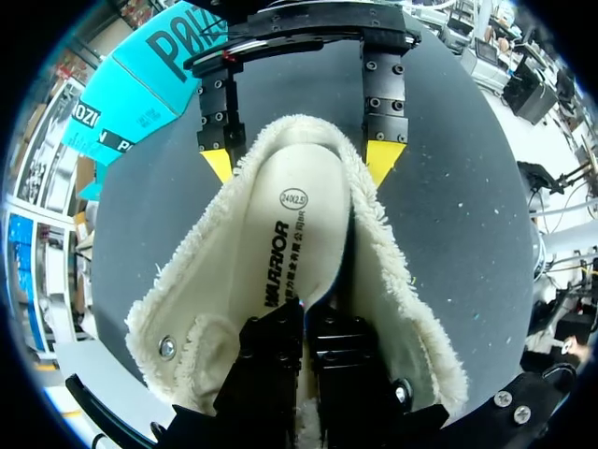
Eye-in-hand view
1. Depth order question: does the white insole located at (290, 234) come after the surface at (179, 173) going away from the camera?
No.
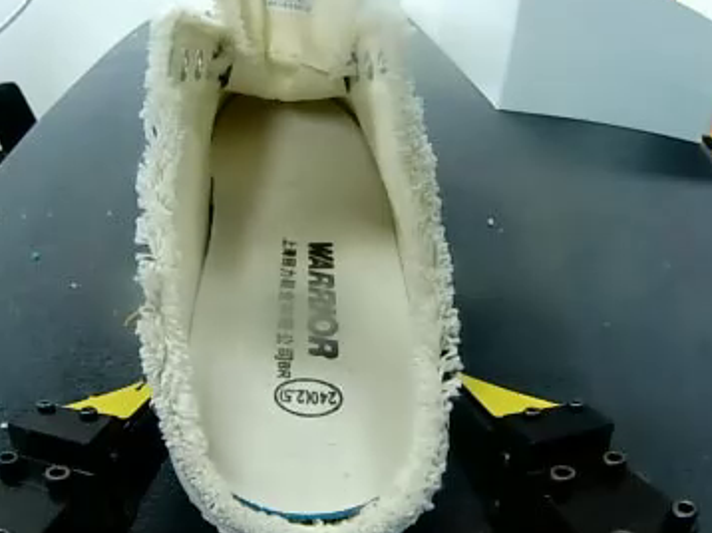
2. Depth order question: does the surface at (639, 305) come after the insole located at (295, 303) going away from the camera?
Yes.
